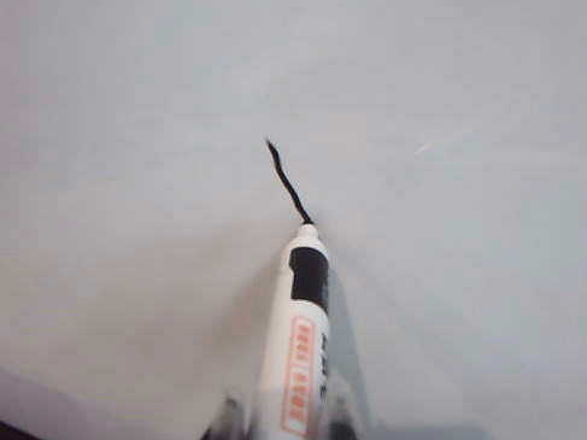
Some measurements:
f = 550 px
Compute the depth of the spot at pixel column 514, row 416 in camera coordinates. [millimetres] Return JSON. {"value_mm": 177}
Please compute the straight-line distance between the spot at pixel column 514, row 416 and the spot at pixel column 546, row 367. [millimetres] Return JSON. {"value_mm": 21}
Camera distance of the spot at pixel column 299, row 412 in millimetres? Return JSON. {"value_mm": 98}
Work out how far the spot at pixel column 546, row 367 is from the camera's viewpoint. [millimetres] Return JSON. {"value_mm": 168}
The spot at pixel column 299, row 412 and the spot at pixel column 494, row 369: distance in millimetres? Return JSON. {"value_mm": 101}
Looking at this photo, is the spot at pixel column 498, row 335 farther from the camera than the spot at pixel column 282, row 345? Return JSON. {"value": true}
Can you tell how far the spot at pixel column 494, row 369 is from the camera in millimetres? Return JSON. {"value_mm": 174}
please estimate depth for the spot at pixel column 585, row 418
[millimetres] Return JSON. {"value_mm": 166}
